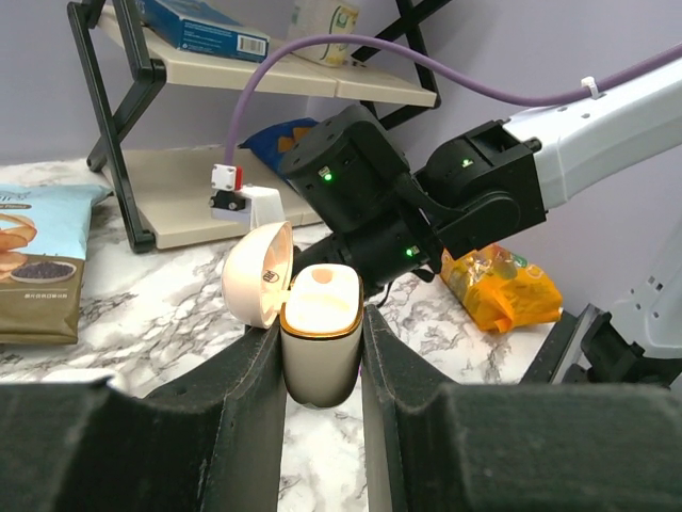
[request] What's the depth of point (562, 225) in this frame in millimetres?
[reply] 729 mm
[request] Give me the range from the camera to point (242, 226). (Unit: millimetres)
[reply] 599 mm
[request] Looking from the camera, how much further away is point (549, 287) than point (645, 83) in millimetres?
[reply] 356 mm
[request] is point (610, 207) behind point (135, 235) depth-wise
Return a boolean.
[reply] true
